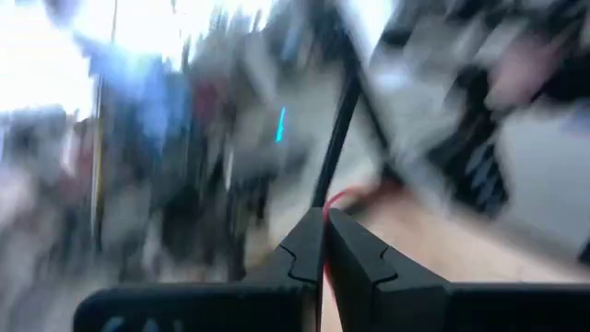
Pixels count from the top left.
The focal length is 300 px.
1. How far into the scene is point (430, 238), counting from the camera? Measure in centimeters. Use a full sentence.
Point (430, 238) lies at roughly 44.9 centimeters from the camera.
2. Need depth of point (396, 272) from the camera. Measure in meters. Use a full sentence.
The distance from the camera to point (396, 272) is 0.061 meters.
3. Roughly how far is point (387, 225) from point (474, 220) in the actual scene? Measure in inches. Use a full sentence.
The direct distance between point (387, 225) and point (474, 220) works out to 5.3 inches.
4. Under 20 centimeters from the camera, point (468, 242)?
No.
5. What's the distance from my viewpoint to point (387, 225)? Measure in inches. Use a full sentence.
The distance between the lens and point (387, 225) is 20.5 inches.
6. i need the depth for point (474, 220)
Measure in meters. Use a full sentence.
Seen from the camera, point (474, 220) lies at a depth of 0.439 meters.
